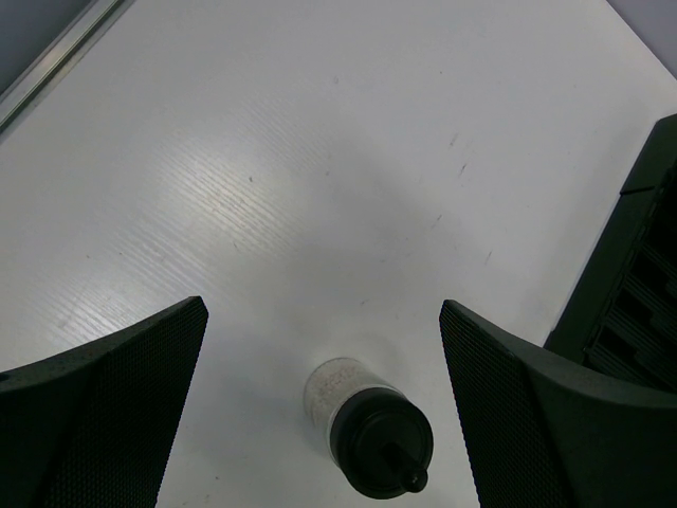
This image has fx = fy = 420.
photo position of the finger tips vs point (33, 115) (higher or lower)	lower
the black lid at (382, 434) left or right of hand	right
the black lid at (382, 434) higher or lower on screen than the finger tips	lower
